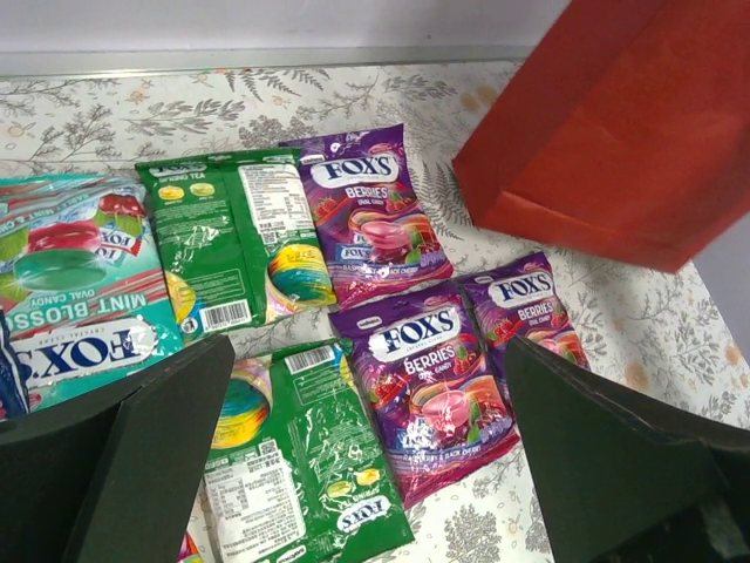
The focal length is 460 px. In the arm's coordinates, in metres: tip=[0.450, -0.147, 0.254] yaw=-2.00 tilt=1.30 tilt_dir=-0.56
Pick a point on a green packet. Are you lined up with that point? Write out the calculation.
Green packet: at (300, 487)
Spot straight below the gripper: (245, 415)
Gap right in the image ≈ 0.044 m
Gap up in the image ≈ -0.047 m
Image right, in the arm's axes = (cos(yaw), sin(yaw)) = (cos(-2.00), sin(-2.00)) = (-0.416, -0.909)
Image up, in the arm's axes = (-sin(yaw), cos(yaw)) = (0.909, -0.416)
Move = gap right * image right + gap up * image up = 0.044 * (-0.416, -0.909) + (-0.047) * (0.909, -0.416) = (-0.061, -0.020) m
Goal = tip + move = (0.450, -0.147) + (-0.061, -0.020) = (0.389, -0.167) m
Distance to move = sqrt((-0.061)^2 + (-0.020)^2) = 0.064 m
Lined up (within 0.02 m)? 0.064 >= 0.02, so no
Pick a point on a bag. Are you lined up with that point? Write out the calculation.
Bag: at (611, 151)
Spot straight below the gripper: (245, 415)
Gap right in the image ≈ 0.267 m
Gap up in the image ≈ 0.223 m
Image right, in the arm's axes = (cos(yaw), sin(yaw)) = (cos(-2.00), sin(-2.00)) = (-0.416, -0.909)
Image up, in the arm's axes = (-sin(yaw), cos(yaw)) = (0.909, -0.416)
Move = gap right * image right + gap up * image up = 0.267 * (-0.416, -0.909) + 0.223 * (0.909, -0.416) = (0.092, -0.335) m
Goal = tip + move = (0.450, -0.147) + (0.092, -0.335) = (0.542, -0.482) m
Distance to move = sqrt(0.092^2 + (-0.335)^2) = 0.347 m
Lined up (within 0.02 m)? 0.347 >= 0.02, so no
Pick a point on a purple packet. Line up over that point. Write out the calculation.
Purple packet: at (425, 378)
Spot straight below the gripper: (245, 415)
Gap right in the image ≈ 0.154 m
Gap up in the image ≈ 0.042 m
Image right, in the arm's axes = (cos(yaw), sin(yaw)) = (cos(-2.00), sin(-2.00)) = (-0.416, -0.909)
Image up, in the arm's axes = (-sin(yaw), cos(yaw)) = (0.909, -0.416)
Move = gap right * image right + gap up * image up = 0.154 * (-0.416, -0.909) + 0.042 * (0.909, -0.416) = (-0.026, -0.157) m
Goal = tip + move = (0.450, -0.147) + (-0.026, -0.157) = (0.424, -0.304) m
Distance to move = sqrt((-0.026)^2 + (-0.157)^2) = 0.159 m
Lined up already (within 0.02 m)? 0.159 >= 0.02, so no
